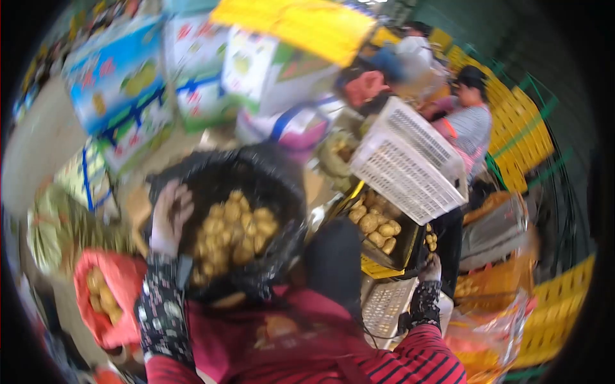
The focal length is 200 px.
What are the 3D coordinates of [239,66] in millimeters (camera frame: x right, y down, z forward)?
(-222, -453, 566)

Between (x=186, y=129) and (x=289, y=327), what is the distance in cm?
103.9

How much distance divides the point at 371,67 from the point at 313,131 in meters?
1.75

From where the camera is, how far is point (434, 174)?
649 mm

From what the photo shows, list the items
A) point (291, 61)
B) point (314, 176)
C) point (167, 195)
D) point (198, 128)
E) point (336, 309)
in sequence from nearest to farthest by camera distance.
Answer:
point (167, 195)
point (336, 309)
point (291, 61)
point (314, 176)
point (198, 128)

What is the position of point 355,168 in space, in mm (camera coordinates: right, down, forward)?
(227, -113, 830)

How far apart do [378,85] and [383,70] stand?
28.72 inches

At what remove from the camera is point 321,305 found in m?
0.45

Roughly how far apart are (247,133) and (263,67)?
16.26 inches

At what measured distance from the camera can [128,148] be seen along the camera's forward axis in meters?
0.61

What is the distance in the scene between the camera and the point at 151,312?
23.1 centimetres

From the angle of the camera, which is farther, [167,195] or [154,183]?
[154,183]

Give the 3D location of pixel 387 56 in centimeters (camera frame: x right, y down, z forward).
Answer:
(94.1, -153.6, 164.0)

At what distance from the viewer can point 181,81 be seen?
65.7 centimetres

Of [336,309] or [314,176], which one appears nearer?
[336,309]

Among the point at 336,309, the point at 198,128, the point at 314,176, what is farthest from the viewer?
the point at 198,128

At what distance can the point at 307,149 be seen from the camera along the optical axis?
33.08 inches

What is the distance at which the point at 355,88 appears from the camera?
136.7 centimetres

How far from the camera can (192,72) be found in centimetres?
65.0

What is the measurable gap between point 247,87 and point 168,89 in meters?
0.44

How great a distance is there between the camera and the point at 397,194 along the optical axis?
0.79 meters

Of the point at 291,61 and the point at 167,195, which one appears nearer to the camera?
the point at 167,195

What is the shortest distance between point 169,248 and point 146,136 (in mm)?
709
